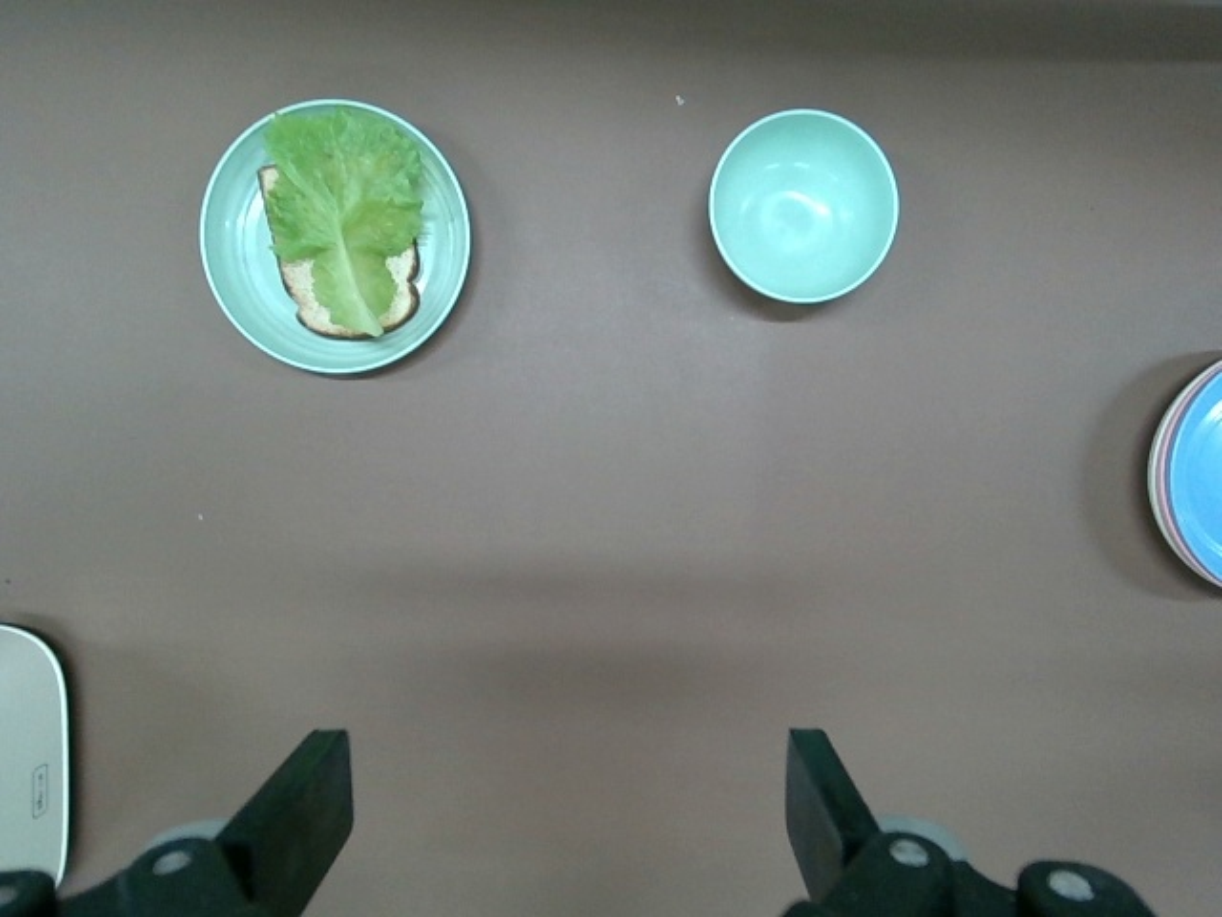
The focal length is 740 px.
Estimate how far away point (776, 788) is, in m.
0.59
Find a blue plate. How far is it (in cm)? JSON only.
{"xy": [1194, 467], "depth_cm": 56.5}
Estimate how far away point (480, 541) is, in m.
0.58
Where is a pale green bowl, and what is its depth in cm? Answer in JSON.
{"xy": [804, 195], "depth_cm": 56.4}
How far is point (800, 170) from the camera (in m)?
0.56
